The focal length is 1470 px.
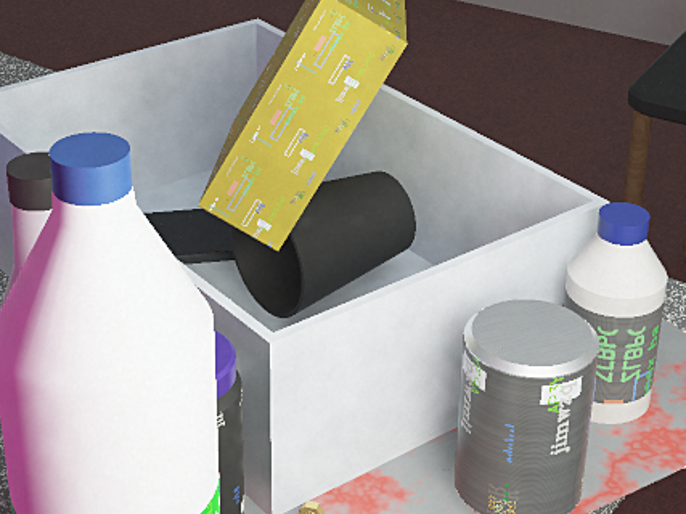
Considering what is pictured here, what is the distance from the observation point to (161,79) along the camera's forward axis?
1.126m

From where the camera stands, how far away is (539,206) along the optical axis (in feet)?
3.144

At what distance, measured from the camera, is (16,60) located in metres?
1.391

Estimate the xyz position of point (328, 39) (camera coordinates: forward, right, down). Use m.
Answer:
(0.853, -0.008, -0.127)

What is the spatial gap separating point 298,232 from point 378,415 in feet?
0.516

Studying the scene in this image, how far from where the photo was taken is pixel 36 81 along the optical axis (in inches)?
41.68

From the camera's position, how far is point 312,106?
2.844 ft

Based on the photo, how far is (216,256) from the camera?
42.02 inches

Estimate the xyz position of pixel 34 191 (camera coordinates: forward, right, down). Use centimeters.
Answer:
(69.7, -14.7, -3.1)

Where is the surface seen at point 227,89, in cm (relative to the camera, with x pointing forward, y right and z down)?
(117.1, -9.3, -13.5)

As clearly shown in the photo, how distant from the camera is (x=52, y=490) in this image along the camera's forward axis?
0.578 metres

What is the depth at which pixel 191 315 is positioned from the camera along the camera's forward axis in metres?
0.573

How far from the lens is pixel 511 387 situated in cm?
78.3
